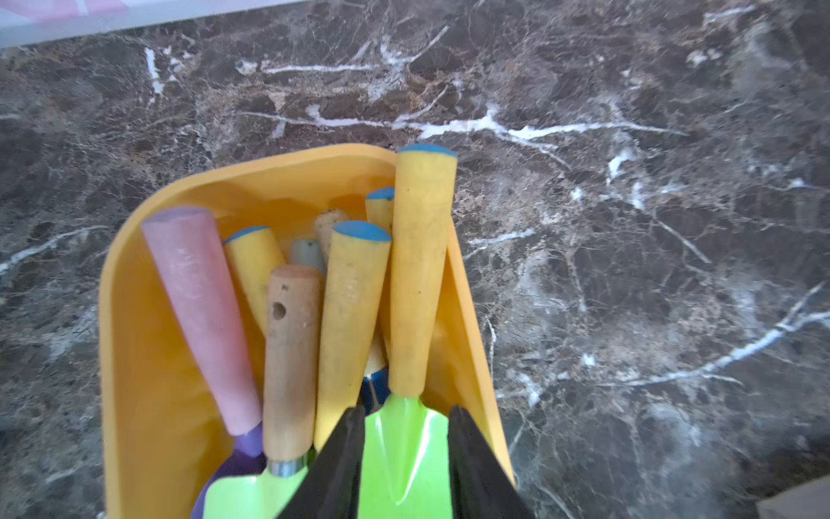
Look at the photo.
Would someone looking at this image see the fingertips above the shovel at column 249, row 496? Yep.
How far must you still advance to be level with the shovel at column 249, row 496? 1.2cm.
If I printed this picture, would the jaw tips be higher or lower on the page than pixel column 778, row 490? Higher.
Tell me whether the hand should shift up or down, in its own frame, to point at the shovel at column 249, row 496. Down.
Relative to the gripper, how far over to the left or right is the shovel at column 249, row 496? Left by 7.3cm.
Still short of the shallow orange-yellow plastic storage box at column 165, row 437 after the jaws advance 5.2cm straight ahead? Nope.
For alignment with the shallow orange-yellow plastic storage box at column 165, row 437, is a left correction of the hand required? Yep.
